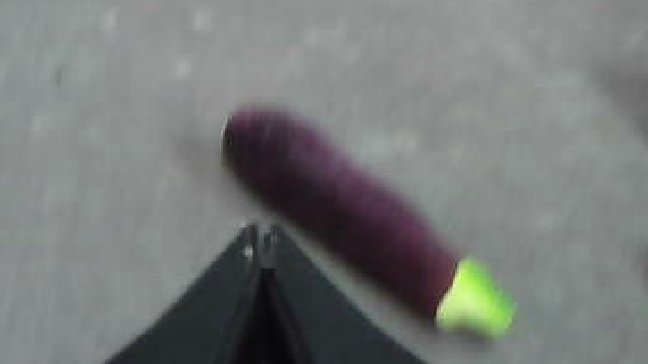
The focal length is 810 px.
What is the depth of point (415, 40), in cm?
58.3
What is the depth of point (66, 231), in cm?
37.1
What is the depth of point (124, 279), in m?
0.348
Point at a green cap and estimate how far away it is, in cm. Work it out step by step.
Location: (475, 306)
Edge pixels: (448, 289), (511, 319)
Size in the image = sqrt((511 - 448)**2 + (319 - 289)**2) = 70 px
Actual size ~ 2.7 cm
Distance = focal length * actual size / size in the image = 810 * 2.7 / 70 = 31.2 cm
